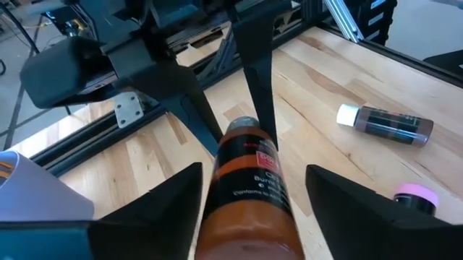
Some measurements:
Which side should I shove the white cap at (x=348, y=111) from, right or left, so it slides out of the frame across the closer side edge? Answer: left
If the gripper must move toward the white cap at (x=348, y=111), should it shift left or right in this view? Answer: right
